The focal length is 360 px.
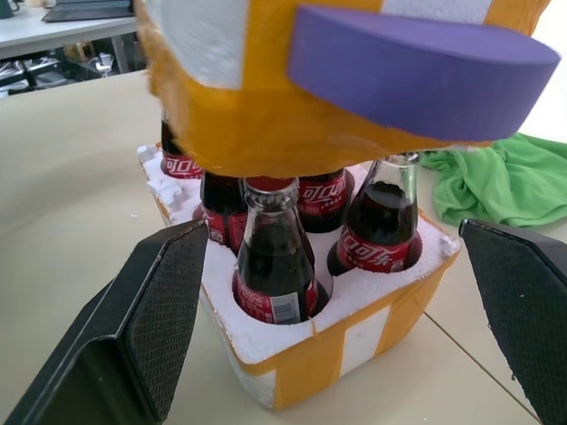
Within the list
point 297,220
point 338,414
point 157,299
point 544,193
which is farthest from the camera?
point 544,193

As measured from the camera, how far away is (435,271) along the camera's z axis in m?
0.246

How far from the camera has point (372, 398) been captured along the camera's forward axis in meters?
0.272

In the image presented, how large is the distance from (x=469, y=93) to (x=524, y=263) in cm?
3.8

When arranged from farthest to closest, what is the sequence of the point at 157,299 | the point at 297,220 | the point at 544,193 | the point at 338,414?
the point at 544,193 > the point at 338,414 > the point at 297,220 > the point at 157,299

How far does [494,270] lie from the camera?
0.088 meters

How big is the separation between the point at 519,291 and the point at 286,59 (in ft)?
0.240

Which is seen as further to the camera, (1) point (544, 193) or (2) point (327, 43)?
(1) point (544, 193)

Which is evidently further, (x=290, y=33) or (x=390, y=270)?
(x=390, y=270)

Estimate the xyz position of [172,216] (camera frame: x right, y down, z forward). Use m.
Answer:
(-0.087, 0.003, 0.281)

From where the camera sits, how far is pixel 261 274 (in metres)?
0.199

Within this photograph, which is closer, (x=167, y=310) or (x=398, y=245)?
(x=167, y=310)

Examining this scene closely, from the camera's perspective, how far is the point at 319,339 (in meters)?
0.210

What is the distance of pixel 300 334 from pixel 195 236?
134 millimetres

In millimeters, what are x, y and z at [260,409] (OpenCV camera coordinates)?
(-17, 146, 265)

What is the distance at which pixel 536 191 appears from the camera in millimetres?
442

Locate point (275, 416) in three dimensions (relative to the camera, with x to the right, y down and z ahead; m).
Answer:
(-0.006, 0.149, 0.262)

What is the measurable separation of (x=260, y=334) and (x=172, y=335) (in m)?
0.138

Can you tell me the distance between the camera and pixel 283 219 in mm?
184

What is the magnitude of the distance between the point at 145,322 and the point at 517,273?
7.7cm

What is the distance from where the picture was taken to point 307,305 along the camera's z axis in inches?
8.45

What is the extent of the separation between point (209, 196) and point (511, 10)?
0.204 m

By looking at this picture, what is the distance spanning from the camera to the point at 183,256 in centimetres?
8.1
